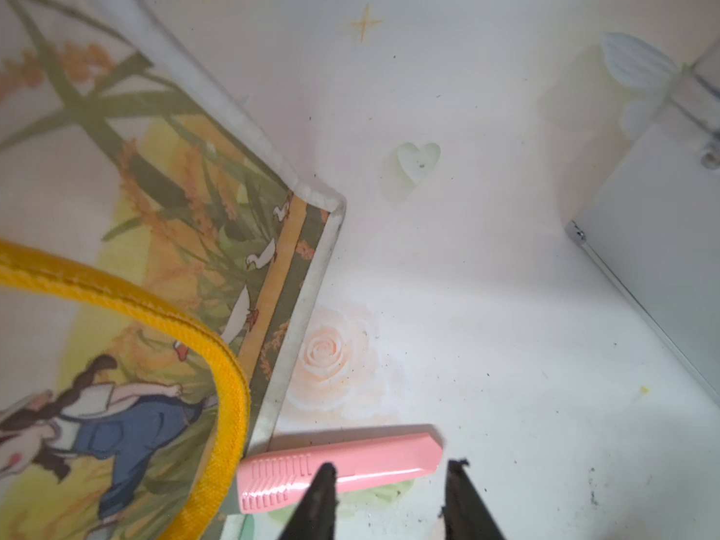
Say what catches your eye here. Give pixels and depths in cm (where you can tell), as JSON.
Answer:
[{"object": "desk", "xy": [485, 337], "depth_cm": 21.9}, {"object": "pink art knife", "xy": [340, 472]}, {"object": "pouch", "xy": [132, 287], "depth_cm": 13.6}, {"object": "yellow handle", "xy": [214, 367], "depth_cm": 16.5}]

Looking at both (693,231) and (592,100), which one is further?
(592,100)

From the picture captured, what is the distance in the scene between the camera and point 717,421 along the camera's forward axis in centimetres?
16.8

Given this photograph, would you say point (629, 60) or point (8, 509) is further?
point (629, 60)

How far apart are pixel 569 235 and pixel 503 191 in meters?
0.055

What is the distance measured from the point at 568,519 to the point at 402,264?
18.6 cm

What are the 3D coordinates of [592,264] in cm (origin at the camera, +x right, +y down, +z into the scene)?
(15.8, -0.3, 20.9)

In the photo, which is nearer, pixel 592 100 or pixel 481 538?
pixel 481 538

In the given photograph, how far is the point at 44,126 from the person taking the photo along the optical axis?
0.358ft

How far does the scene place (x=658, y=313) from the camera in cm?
16.7

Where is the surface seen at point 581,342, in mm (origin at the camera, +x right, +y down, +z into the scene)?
(147, 45, 201)

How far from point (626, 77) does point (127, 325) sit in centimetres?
34.7

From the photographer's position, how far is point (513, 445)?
0.653 ft

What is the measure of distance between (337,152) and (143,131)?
171 mm

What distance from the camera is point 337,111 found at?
298 mm

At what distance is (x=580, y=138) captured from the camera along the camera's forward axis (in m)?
0.233

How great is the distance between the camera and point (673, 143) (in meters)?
0.102

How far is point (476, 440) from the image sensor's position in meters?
0.206
